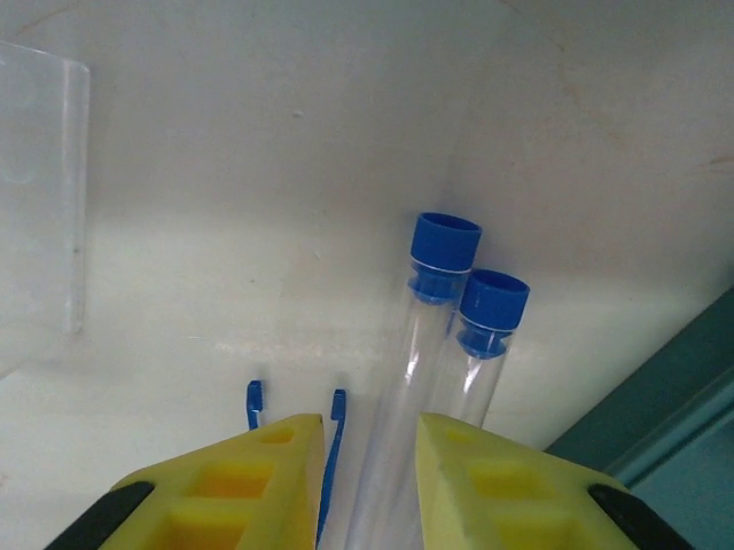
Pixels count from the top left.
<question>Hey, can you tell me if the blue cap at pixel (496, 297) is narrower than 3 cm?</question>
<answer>yes</answer>
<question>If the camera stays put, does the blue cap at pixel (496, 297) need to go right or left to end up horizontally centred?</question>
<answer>left</answer>
